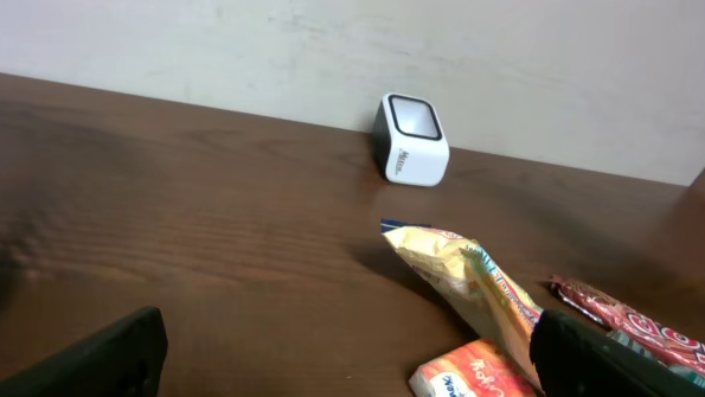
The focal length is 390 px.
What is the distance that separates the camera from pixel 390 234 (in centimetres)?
30.5

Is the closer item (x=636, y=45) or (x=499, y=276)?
(x=499, y=276)

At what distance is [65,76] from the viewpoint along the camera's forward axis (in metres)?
0.51

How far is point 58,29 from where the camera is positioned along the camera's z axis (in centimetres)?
47.8

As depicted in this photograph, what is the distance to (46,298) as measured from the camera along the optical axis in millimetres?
258

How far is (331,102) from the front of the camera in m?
0.60

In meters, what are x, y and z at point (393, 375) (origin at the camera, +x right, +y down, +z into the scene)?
(0.030, 0.130, 0.285)

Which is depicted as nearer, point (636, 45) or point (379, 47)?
point (379, 47)

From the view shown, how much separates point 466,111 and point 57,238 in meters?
0.59

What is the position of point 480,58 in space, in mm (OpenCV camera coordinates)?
(204, -224, 614)

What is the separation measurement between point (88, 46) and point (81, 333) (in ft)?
1.37

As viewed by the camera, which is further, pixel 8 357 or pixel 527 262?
pixel 527 262

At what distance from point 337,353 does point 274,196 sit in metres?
0.20

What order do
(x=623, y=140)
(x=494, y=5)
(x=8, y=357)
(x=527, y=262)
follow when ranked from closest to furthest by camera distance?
(x=8, y=357) < (x=527, y=262) < (x=494, y=5) < (x=623, y=140)

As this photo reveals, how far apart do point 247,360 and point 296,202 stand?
20.1cm

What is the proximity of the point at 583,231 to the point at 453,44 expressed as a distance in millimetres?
341

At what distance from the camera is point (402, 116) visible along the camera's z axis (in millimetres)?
531

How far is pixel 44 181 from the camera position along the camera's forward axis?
13.68 inches

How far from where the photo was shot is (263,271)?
333 millimetres

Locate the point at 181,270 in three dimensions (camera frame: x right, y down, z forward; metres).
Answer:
(-0.138, 0.058, 0.309)

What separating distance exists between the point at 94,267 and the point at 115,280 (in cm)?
2.2

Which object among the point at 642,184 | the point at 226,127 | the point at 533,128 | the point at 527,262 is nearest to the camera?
the point at 527,262

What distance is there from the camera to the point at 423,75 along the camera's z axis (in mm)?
610
